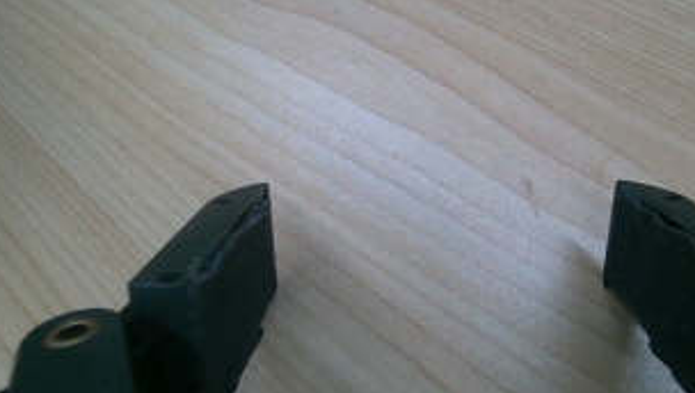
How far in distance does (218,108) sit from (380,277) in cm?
6.2

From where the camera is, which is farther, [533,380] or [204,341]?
[533,380]

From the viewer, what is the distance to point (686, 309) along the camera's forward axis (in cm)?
6.5

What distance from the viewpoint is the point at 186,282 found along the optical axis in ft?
0.206

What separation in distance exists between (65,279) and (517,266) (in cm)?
9.7

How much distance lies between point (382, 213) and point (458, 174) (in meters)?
0.020

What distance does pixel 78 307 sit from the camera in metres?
0.109

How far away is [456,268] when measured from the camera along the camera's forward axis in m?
0.105

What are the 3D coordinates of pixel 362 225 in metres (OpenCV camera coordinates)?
(0.004, 0.006, 0.112)

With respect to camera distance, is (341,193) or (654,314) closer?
(654,314)

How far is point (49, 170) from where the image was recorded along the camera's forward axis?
4.99 inches

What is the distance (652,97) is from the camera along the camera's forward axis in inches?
4.75

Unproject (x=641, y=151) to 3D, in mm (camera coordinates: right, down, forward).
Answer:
(71, -11, 113)

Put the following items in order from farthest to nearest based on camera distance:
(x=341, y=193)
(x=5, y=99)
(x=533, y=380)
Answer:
(x=5, y=99)
(x=341, y=193)
(x=533, y=380)

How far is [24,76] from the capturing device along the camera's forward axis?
0.142 meters

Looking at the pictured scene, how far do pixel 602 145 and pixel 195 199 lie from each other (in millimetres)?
98

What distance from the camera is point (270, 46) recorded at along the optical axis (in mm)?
140

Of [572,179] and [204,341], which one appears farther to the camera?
[572,179]

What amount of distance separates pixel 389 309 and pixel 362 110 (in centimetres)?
5.2

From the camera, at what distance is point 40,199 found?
0.403 feet

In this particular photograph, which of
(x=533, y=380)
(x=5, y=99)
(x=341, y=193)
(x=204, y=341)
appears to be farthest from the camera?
(x=5, y=99)

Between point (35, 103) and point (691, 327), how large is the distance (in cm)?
15.4

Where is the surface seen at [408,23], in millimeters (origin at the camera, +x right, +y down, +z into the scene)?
(18, -50, 140)
